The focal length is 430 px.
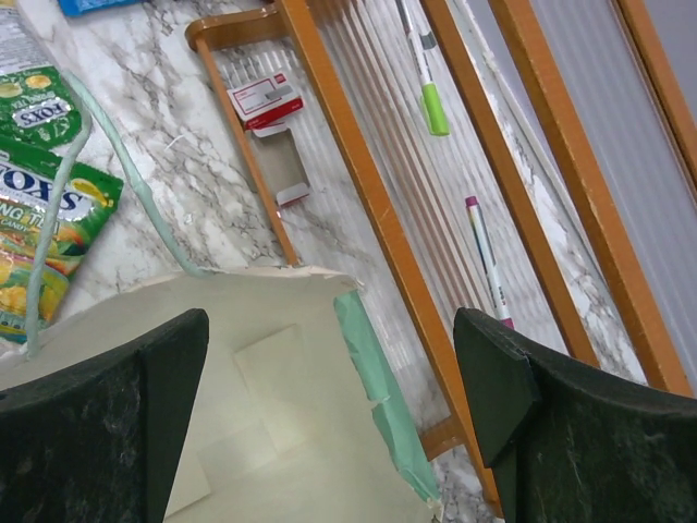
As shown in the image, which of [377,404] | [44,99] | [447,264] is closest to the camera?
[377,404]

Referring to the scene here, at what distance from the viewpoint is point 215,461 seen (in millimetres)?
390

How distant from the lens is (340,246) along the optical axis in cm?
46.8

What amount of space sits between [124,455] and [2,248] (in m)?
0.333

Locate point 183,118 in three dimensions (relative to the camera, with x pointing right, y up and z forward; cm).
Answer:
(-16.9, 14.7, 43.1)

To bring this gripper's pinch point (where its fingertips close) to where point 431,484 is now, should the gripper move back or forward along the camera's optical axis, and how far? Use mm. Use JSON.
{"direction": "forward", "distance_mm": 49}

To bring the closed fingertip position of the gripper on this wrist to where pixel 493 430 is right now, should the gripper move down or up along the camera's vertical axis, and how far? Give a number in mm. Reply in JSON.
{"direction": "down", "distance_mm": 25}

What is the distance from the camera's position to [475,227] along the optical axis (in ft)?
1.106

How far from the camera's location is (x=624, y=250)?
0.207 meters

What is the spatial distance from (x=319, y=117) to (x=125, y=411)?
435 millimetres

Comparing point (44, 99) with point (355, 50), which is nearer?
point (355, 50)

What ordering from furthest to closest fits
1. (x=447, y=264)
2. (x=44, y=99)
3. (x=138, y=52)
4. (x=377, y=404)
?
(x=138, y=52) > (x=44, y=99) > (x=447, y=264) > (x=377, y=404)

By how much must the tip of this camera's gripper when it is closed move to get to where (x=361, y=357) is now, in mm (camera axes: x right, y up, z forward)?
(12, -26, 53)

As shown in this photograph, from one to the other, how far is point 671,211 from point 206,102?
410 mm

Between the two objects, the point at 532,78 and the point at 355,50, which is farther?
the point at 355,50

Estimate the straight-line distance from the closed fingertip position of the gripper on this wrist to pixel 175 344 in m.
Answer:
0.052

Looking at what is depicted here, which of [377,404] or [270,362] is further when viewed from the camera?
[270,362]

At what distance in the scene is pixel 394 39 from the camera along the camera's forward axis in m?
0.346

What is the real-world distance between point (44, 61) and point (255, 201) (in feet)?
0.722

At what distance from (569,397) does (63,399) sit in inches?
3.47

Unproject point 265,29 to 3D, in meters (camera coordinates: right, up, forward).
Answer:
(-0.091, 0.249, 0.455)

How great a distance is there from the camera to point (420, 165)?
34.0cm

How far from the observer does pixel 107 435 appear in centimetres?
8.5

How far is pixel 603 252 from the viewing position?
0.205 meters

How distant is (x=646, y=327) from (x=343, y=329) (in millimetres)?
145

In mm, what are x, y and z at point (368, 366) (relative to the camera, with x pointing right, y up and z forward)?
(9, -49, 203)

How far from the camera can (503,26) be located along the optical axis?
0.208 m
